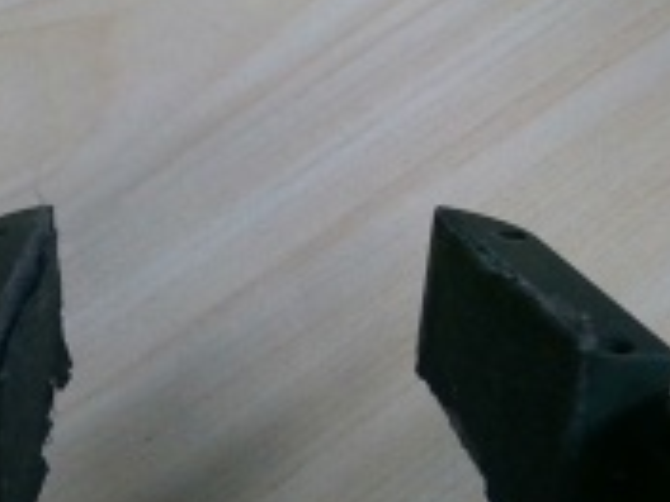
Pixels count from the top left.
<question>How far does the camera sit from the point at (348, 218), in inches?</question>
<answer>~6.0 in.</answer>
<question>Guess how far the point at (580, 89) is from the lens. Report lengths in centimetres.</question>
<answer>~17.5 cm.</answer>
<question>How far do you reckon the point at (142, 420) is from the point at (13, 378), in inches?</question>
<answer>~2.3 in.</answer>
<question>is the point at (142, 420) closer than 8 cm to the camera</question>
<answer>No.</answer>
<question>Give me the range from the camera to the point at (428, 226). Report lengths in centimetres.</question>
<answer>~15.6 cm.</answer>
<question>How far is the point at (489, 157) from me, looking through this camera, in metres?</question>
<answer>~0.164 m.</answer>
